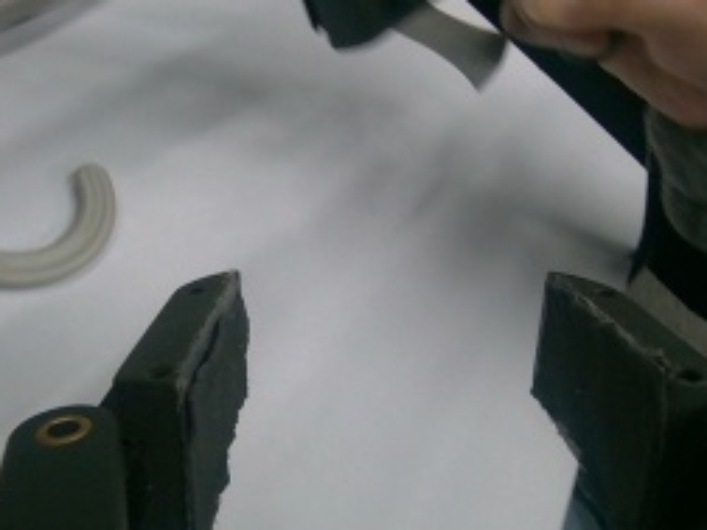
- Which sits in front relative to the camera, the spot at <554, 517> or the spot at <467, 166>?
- The spot at <554, 517>.
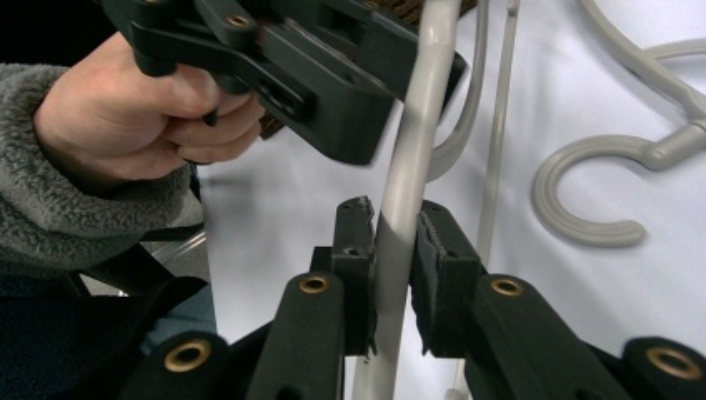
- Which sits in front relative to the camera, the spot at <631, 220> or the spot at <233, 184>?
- The spot at <631, 220>.
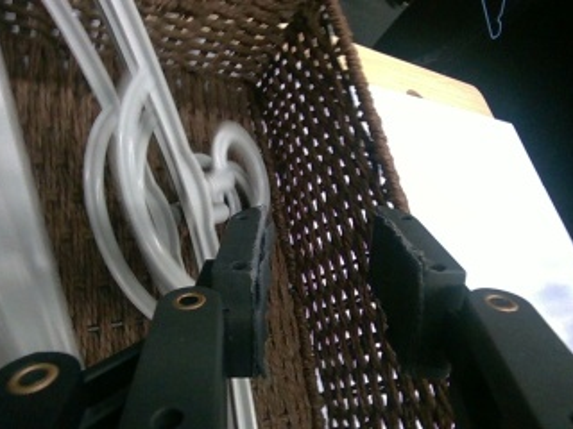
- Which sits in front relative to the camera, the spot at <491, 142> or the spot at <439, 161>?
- The spot at <439, 161>.
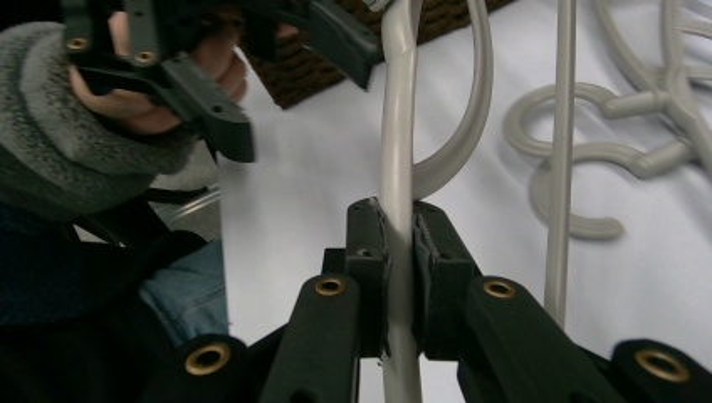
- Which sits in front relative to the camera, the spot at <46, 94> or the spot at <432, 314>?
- The spot at <432, 314>.
